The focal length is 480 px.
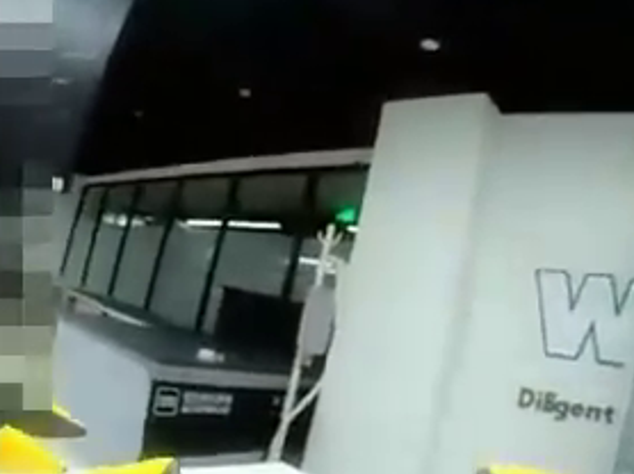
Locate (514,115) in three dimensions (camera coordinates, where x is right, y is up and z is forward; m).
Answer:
(1.179, 0.737, 2.669)

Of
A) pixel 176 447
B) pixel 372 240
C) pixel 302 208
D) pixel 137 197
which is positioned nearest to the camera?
pixel 176 447

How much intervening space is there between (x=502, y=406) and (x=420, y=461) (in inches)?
20.12

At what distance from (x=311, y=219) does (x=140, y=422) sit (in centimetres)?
229.3

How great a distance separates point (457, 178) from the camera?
255.5 cm

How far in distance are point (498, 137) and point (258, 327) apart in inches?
88.86

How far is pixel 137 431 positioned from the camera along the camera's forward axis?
2.008 m

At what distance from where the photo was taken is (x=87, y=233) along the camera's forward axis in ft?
16.400

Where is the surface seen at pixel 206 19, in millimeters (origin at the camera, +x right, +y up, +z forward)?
(-644, 1261, 2549)

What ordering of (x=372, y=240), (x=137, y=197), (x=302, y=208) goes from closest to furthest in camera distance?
(x=372, y=240) → (x=302, y=208) → (x=137, y=197)

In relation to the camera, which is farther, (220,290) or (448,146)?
(220,290)

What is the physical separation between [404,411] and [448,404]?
10.43 inches

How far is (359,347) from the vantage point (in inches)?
103.17

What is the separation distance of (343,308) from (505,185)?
116.5 cm

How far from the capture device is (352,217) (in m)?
3.693

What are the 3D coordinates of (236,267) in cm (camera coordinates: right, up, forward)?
(-72.4, -27.6, 428.0)

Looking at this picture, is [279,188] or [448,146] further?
[279,188]

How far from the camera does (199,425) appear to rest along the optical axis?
2244mm

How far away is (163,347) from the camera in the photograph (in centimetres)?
248.9

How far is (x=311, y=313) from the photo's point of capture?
2.441 meters

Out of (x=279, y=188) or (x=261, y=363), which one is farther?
(x=279, y=188)

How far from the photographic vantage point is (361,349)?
2603mm

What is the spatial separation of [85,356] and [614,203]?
2.967 m
